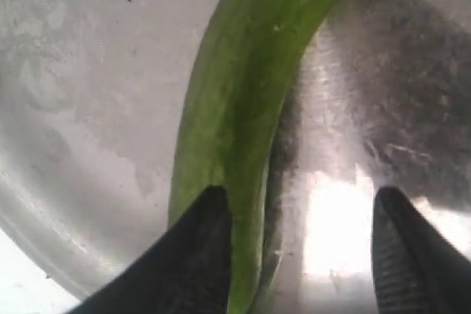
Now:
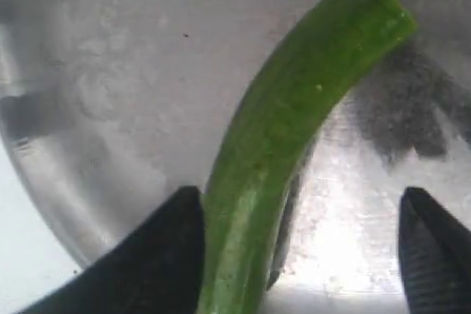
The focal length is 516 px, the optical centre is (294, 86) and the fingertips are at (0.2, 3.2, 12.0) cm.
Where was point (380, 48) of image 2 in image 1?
out of view
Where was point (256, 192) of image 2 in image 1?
[223, 165]
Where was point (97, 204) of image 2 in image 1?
[62, 204]
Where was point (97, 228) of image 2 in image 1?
[64, 230]
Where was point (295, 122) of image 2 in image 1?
[255, 77]
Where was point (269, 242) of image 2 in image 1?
[254, 221]
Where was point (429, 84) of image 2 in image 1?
[415, 13]
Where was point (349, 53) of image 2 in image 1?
out of view
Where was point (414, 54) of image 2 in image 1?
out of view
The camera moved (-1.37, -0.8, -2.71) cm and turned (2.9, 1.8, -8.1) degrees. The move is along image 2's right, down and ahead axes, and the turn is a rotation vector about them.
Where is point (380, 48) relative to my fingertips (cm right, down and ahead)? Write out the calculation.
In image 1: out of view, so can't triangulate
Depth by eye: about 14.7 cm
Right of the camera = (x - centre x) * depth / focal length = (380 - 294) * 14.7 / 516 = 2.5 cm
Down from the camera = (y - centre y) * depth / focal length = (48 - 86) * 14.7 / 516 = -1.1 cm
From the fingertips = (right, down, depth) - fingertips = (2.5, -1.1, 14.7) - (0.2, 3.2, 12.0) = (2.3, -4.3, 2.7) cm
Between the fingers? no
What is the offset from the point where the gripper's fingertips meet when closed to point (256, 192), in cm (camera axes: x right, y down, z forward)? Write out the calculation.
In image 1: (223, 165)
Lens distortion: small
Corrected for the turn = (223, 165) rotated by (-2.9, -1.8, 8.1) degrees = (193, 180)
Shift in x = 193 - 256 = -63 px
Pixels from centre = 193 - 294 = -101 px
Depth = (focal length * move right - pixels from centre * move ahead) / shift = (516 * (-1.37) - (-101) * (-2.71)) / (-63) = (-706.92 - 273.71) / (-63) = -980.63 / (-63) = 15.6 cm
Right of the camera = (x - centre x) * depth / focal length = (256 - 294) * 15.6 / 516 = -1.1 cm
Down from the camera = (y - centre y) * depth / focal length = (192 - 86) * 15.6 / 516 = 3.2 cm
From the fingertips = (right, down, depth) - fingertips = (-1.1, 3.2, 15.6) - (0.2, 3.2, 12.0) = (-1.3, 0.0, 3.6) cm
Between the fingers? no
